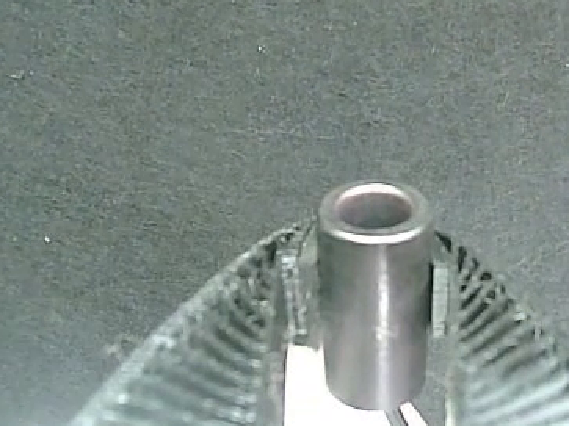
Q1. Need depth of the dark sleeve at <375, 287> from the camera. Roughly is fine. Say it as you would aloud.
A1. Twelve centimetres.

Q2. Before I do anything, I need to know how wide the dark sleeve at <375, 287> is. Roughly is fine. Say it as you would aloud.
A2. Two centimetres.

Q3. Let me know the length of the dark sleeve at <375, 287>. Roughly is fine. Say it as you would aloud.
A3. Four centimetres.

